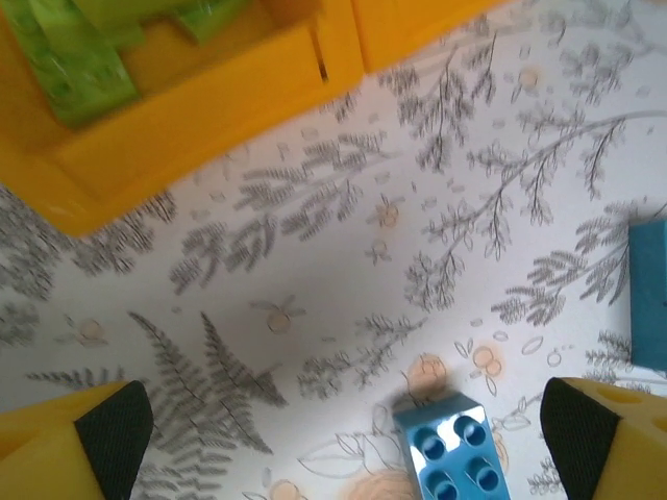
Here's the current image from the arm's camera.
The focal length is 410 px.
So how far away from us is the blue brick at (448, 464) in this picture?
1: 14.7 cm
2: 4.4 cm
3: 2.4 cm
4: 8.1 cm
Answer: 1
Guess how far the spot at pixel (152, 329) is from the lens.
1: 4.7 cm
2: 8.7 cm
3: 2.5 cm
4: 16.1 cm
Answer: 4
Looking at this photo, what's the depth of the spot at pixel (567, 324)?
1: 9.7 cm
2: 17.7 cm
Answer: 2
What depth does the camera see the spot at pixel (50, 457) at?
1: 6.4 cm
2: 12.2 cm
Answer: 1
What's the depth of the spot at pixel (317, 245) in this frame?
1: 9.5 cm
2: 17.1 cm
3: 30.9 cm
4: 55.9 cm
Answer: 2
Distance of the blue brick at (448, 464) relative to the spot at pixel (152, 329)?
1: 21.3 cm
2: 36.6 cm
3: 12.4 cm
Answer: 3
Work out whether the spot at pixel (529, 210) or the spot at pixel (40, 363) is the more distant one.
1: the spot at pixel (529, 210)
2: the spot at pixel (40, 363)
Answer: 1
